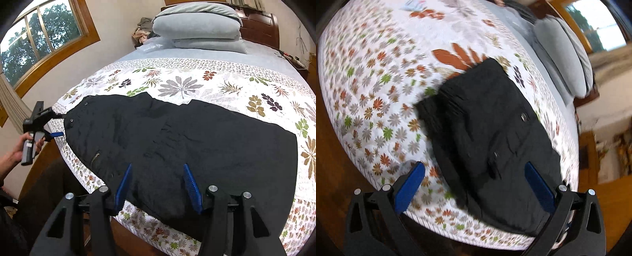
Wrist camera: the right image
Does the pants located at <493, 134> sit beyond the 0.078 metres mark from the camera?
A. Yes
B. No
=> A
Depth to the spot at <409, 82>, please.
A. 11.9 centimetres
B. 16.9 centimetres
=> A
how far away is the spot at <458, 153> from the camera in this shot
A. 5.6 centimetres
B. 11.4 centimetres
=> B
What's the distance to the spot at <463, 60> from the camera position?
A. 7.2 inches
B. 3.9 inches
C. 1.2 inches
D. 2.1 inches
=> A
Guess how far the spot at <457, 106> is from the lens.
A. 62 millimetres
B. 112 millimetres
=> B
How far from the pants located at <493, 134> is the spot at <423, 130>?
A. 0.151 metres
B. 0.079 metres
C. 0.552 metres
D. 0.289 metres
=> B
